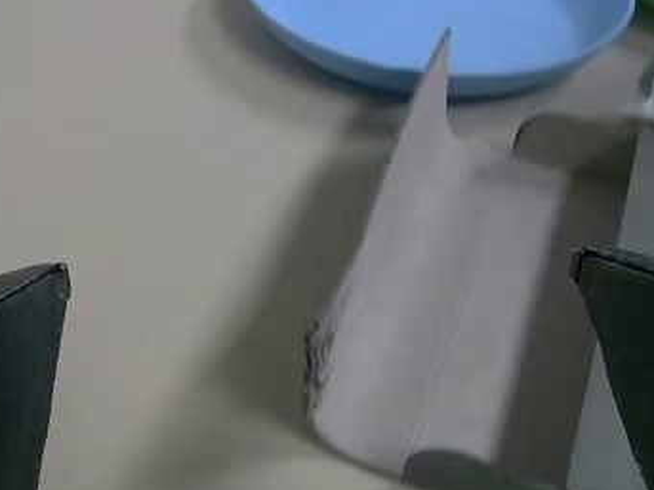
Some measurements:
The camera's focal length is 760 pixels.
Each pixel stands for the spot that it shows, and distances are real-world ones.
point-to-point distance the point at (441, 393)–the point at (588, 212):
10 cm
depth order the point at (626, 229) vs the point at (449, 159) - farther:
The point at (449, 159)
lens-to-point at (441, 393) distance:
23 cm
